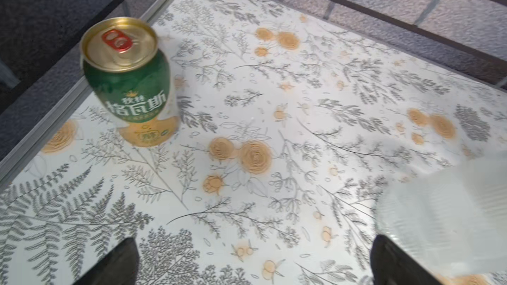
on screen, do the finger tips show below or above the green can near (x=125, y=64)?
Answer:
Below.
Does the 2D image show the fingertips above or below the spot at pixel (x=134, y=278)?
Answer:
Above.
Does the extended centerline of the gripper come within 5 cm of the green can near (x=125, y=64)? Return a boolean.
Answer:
False
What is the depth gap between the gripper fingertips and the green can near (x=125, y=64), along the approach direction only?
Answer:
Approximately 4.2 in.
